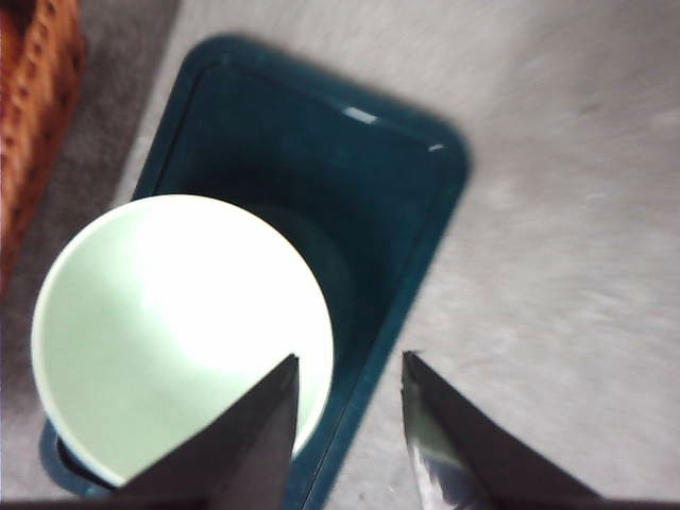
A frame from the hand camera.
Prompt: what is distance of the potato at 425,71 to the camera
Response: I can't see the potato here.

Prompt: Measure the spot at pixel 432,214 to the bowl at 181,337, straight line.
Response: 0.149 m

Prompt: At which pixel can you see the tray, and how far away, in meters?
Response: 383,214, 0.254 m

Prompt: What is the direct line distance between the spot at pixel 412,129 and the spot at pixel 260,426?
Response: 0.192 m

